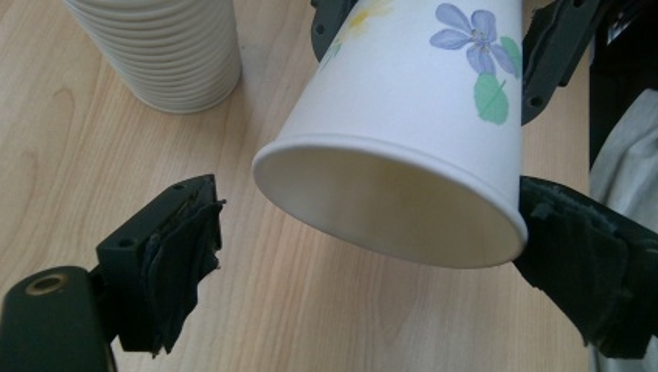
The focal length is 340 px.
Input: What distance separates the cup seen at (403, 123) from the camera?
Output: Approximately 63 mm.
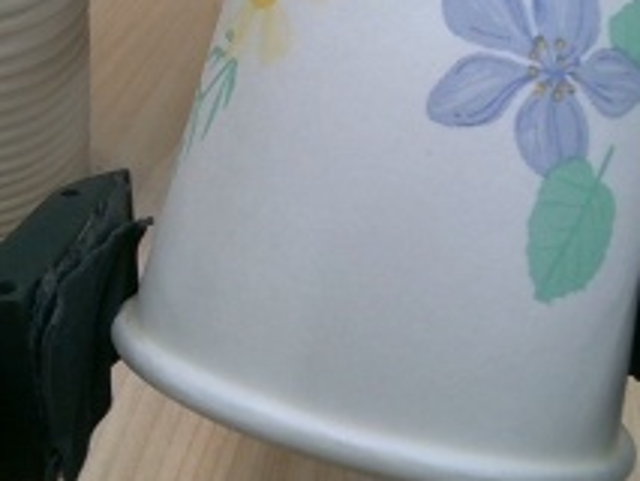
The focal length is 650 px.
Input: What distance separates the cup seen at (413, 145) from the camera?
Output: Approximately 64 mm.
